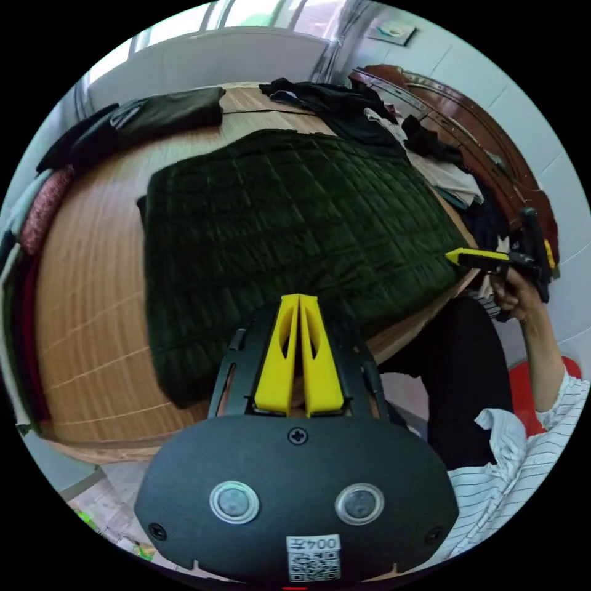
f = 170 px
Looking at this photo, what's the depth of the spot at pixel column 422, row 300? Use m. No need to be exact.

The depth is 0.25 meters.

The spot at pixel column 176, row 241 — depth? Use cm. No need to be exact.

It's 17 centimeters away.

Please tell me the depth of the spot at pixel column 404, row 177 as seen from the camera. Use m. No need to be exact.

0.36 meters.

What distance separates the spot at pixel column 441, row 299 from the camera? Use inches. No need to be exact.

Close to 12 inches.

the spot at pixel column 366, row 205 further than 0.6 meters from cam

No

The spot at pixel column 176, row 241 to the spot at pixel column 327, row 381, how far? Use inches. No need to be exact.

Looks like 9 inches.

